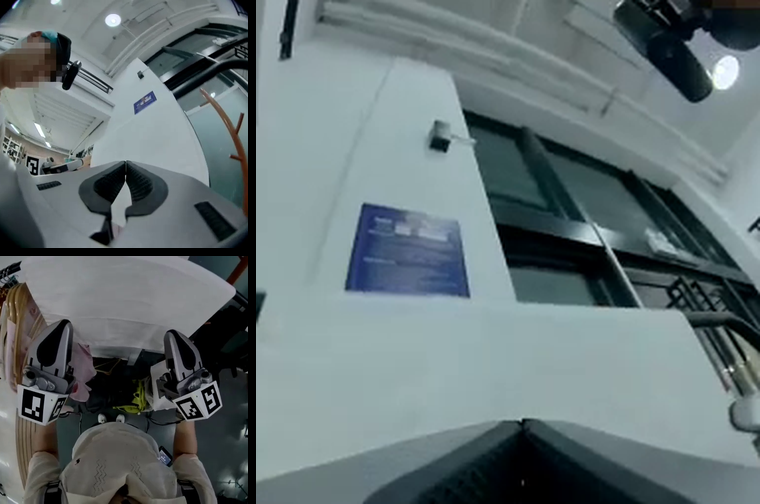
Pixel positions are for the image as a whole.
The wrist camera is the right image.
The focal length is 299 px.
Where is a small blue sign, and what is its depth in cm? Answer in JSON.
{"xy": [407, 250], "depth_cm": 76.5}
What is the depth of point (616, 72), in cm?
350.5
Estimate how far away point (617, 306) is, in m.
1.696
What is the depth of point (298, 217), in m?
0.686
